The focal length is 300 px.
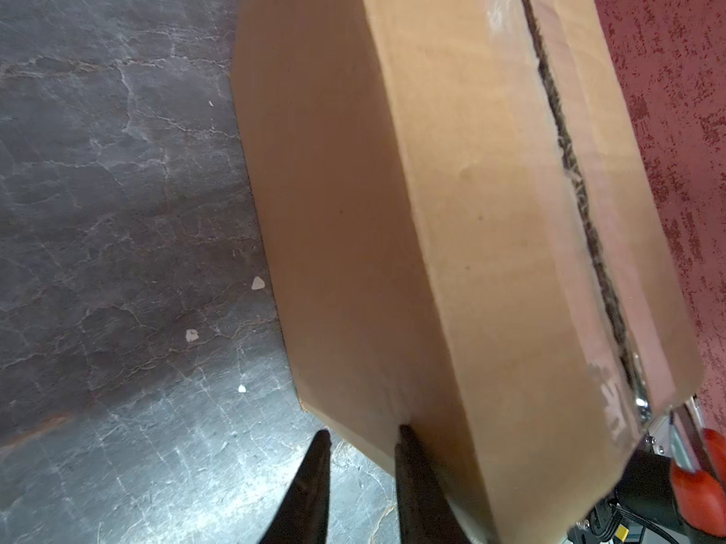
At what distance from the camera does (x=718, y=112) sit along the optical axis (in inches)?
17.53

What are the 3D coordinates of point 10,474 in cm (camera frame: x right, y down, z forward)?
(-16.3, 8.8, 14.3)

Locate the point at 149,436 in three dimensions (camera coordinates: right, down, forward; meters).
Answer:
(-0.117, 0.084, 0.169)

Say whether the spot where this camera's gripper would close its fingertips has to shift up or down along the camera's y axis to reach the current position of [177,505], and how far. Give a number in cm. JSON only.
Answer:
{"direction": "down", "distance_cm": 7.0}

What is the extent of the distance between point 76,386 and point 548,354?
21.3cm

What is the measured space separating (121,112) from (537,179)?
23.0cm

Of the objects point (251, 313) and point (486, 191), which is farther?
point (251, 313)

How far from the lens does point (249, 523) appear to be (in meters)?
0.18

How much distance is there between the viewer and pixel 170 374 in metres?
0.18

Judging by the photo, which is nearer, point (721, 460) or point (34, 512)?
point (721, 460)

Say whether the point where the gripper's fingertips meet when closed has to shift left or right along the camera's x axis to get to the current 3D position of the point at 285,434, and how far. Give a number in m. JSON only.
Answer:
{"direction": "left", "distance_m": 0.050}

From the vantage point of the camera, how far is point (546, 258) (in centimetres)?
8.3

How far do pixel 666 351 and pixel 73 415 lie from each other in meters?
0.26

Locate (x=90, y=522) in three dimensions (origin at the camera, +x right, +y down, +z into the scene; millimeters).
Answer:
(-135, 116, 153)

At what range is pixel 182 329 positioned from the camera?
0.18 m

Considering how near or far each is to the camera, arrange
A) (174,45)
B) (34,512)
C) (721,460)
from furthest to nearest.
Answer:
(174,45) > (34,512) > (721,460)

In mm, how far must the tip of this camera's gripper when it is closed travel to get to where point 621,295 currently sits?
92

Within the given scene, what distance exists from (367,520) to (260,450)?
9.3cm

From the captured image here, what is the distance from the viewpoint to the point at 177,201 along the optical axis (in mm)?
193

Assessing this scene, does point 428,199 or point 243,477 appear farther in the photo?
point 243,477

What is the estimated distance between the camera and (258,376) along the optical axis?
0.20m

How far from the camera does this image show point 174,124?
0.656 ft

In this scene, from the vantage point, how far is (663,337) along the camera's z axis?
0.10 metres

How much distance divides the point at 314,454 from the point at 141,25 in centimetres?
26.4

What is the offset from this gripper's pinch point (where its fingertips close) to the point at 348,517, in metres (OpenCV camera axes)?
(-0.009, 0.108, 0.118)

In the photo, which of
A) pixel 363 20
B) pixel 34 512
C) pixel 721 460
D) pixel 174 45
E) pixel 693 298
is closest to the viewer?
pixel 363 20
